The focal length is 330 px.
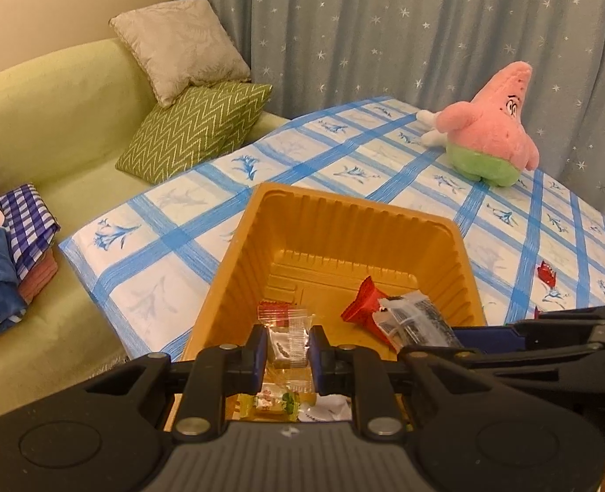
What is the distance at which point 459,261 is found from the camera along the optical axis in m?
0.278

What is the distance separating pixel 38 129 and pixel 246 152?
80.6cm

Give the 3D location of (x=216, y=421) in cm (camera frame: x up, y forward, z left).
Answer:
(-3.6, 5.9, 1.8)

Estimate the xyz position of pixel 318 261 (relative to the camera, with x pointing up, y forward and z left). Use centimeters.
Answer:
(-1.6, 34.2, -1.6)

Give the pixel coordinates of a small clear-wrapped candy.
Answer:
(287,341)

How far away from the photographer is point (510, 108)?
458 mm

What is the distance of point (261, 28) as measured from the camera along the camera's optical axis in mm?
1015

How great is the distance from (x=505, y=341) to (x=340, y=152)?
0.438 metres

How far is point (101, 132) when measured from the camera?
939 mm

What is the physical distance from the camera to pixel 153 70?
0.892 meters

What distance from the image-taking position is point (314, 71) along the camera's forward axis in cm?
99.8

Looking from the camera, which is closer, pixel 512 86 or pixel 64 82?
pixel 512 86

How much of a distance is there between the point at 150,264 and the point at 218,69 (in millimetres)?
994

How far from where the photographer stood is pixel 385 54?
830 mm

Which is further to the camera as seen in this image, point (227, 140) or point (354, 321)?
point (227, 140)

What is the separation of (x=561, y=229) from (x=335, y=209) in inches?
19.05

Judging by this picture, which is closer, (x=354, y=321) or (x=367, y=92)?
(x=354, y=321)

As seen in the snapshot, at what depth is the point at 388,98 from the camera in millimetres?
837
